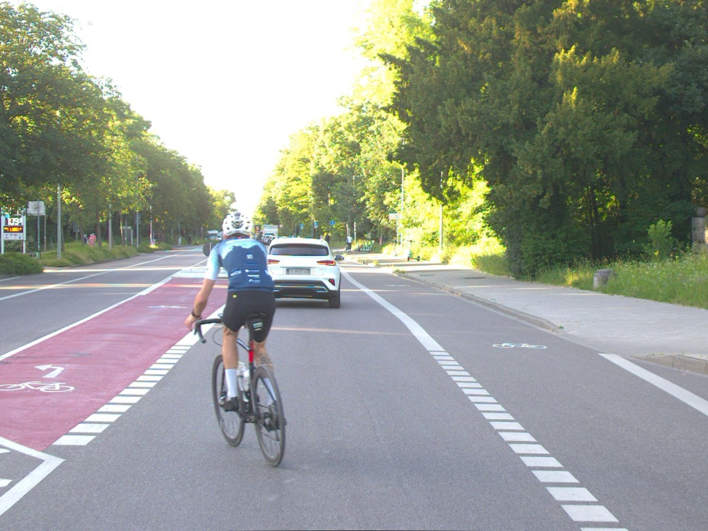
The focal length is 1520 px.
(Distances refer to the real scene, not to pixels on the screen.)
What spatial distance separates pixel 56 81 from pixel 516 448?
50.8m

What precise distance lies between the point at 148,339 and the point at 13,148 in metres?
40.9

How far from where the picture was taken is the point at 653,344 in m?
22.7

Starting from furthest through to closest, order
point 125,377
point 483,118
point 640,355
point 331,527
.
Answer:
1. point 483,118
2. point 640,355
3. point 125,377
4. point 331,527

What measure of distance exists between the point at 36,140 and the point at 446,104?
69.2 ft

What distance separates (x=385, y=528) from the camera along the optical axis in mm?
8161

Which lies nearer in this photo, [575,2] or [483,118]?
[483,118]

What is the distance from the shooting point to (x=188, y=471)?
32.6ft

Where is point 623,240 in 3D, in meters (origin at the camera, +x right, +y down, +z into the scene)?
(9.39, -0.84, 52.86)

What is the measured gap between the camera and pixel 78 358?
18.1 m

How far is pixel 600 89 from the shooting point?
1762 inches

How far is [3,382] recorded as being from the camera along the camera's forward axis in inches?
595

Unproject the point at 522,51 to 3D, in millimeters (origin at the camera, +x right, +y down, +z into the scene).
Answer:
(5203, -6573, 46854)

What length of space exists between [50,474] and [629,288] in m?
29.5

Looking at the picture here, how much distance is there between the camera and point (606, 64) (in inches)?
1784

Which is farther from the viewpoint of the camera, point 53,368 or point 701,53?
point 701,53

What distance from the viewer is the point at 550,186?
44061 mm

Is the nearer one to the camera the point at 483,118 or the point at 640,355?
the point at 640,355

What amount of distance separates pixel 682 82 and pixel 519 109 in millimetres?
5497

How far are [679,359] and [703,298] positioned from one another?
515 inches

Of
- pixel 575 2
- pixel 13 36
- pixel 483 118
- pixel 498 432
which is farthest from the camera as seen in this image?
pixel 13 36

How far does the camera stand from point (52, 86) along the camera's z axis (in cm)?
5974

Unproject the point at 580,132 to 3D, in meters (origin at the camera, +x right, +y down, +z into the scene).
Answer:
(6.50, -3.78, 43.43)
